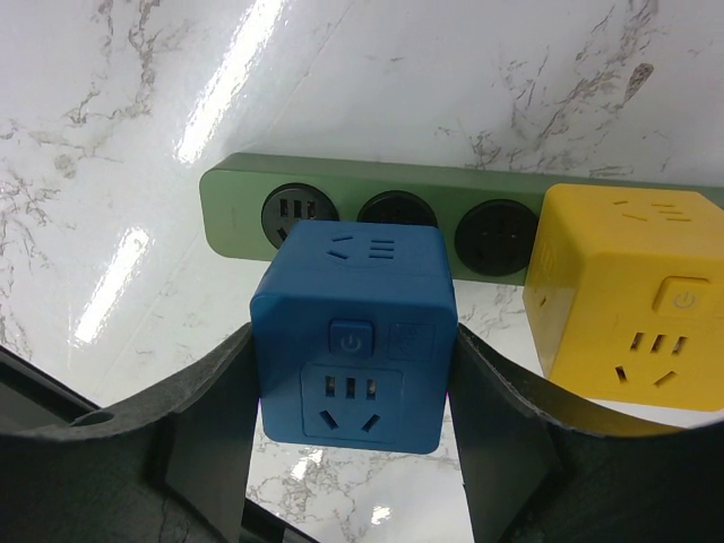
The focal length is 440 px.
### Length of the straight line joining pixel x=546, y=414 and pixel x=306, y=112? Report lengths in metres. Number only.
0.18

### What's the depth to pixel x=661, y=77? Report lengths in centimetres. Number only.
18

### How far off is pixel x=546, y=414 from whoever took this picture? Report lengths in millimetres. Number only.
76

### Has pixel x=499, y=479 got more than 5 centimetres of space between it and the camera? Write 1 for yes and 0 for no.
1

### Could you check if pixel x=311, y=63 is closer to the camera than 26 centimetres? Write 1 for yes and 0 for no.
1

